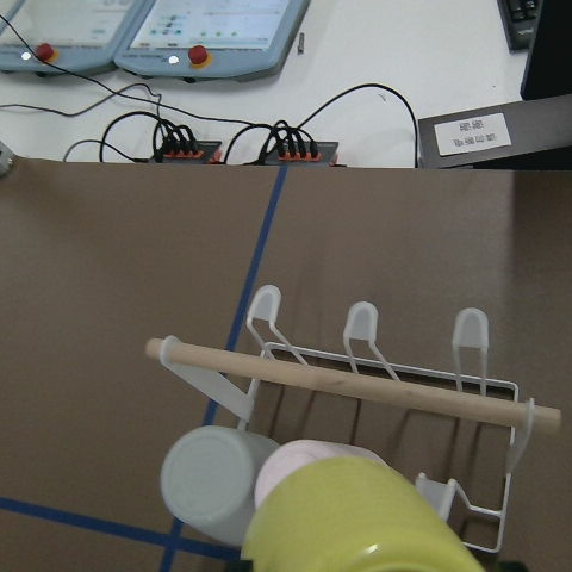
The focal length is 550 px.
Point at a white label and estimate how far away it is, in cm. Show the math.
Pixel: (474, 134)
Endpoints: (438, 141), (507, 128)
Size in pixels = √((507 − 438)² + (141 − 128)²) = 70 px
Physical size ≈ 8.0 cm
Distance from the camera = focal length × physical size / size in pixels = 550 × 8.0 / 70 = 62.9 cm
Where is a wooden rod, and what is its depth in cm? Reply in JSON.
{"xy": [414, 396], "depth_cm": 30.3}
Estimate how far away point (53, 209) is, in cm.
67.3
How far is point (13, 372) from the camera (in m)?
0.577
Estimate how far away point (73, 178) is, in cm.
69.2
